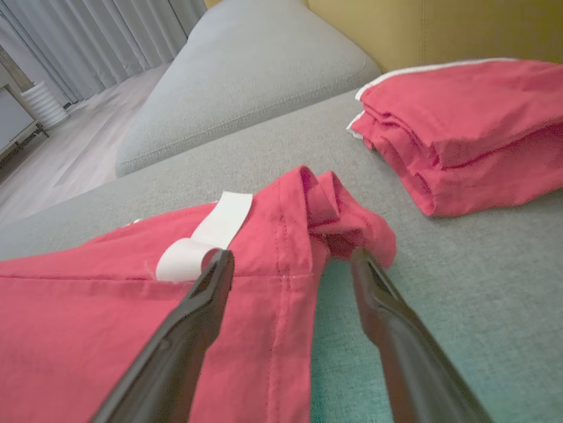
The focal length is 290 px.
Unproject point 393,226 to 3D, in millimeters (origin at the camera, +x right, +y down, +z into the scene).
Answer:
(70, 9, 178)

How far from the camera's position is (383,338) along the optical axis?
0.243 ft

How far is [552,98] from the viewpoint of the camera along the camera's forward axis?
15.2 cm

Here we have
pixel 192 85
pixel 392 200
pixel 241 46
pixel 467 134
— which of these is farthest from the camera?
pixel 241 46

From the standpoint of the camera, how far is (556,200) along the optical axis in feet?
0.524

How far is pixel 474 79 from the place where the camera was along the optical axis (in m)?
0.226

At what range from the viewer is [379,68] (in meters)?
0.541

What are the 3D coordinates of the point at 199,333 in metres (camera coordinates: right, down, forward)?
(-0.022, 0.032, 0.074)

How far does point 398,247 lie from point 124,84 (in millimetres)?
3799

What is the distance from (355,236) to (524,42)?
0.498 m

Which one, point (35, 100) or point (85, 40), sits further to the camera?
point (85, 40)

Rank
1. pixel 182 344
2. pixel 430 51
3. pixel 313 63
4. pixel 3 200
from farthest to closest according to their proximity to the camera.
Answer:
1. pixel 3 200
2. pixel 313 63
3. pixel 430 51
4. pixel 182 344

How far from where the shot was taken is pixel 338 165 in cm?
24.0

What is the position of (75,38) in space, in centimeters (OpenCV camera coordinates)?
(-215.6, -180.6, 311.1)

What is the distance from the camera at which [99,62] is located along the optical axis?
3.276 meters

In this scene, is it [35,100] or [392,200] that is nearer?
[392,200]

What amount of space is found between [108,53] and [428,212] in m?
4.013

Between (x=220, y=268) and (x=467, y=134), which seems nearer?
(x=220, y=268)

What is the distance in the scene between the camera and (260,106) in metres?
0.515

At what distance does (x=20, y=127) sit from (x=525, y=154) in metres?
3.258

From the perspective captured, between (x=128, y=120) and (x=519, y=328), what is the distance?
242.4cm

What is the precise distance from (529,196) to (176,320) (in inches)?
7.49

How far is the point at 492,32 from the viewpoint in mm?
411
